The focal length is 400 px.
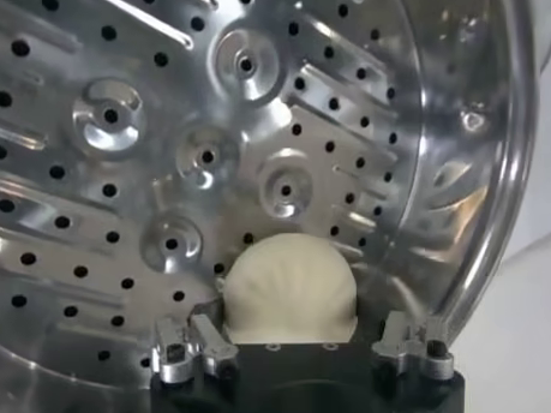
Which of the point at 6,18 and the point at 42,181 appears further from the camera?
the point at 42,181

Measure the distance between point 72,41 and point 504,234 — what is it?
23.8 centimetres

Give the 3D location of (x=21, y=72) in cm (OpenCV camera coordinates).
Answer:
(-11.1, -5.8, 17.2)

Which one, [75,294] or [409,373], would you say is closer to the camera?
[409,373]

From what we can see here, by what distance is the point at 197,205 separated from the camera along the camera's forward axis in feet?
0.714

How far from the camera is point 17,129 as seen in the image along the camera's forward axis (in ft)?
0.581

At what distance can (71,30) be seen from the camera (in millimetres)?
175

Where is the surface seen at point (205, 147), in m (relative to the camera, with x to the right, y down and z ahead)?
(-0.037, -0.031, 0.211)

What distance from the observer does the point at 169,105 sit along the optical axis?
19.8cm

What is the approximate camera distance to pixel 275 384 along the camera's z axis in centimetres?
14.1

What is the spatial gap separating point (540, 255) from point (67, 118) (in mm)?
600

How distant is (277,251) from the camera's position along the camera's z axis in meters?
0.229

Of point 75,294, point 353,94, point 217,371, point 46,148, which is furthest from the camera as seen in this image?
point 353,94

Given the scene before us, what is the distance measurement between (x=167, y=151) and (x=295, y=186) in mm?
77

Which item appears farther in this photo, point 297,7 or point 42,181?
point 297,7

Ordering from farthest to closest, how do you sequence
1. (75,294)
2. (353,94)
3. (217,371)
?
1. (353,94)
2. (75,294)
3. (217,371)

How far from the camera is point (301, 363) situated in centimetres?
15.3

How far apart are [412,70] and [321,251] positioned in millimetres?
124

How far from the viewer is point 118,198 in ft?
0.660

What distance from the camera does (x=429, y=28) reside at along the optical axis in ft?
0.723

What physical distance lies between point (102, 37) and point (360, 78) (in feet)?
0.459

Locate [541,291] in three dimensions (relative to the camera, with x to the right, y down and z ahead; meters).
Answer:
(0.335, 0.106, 0.491)

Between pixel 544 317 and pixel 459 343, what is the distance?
4.07 inches
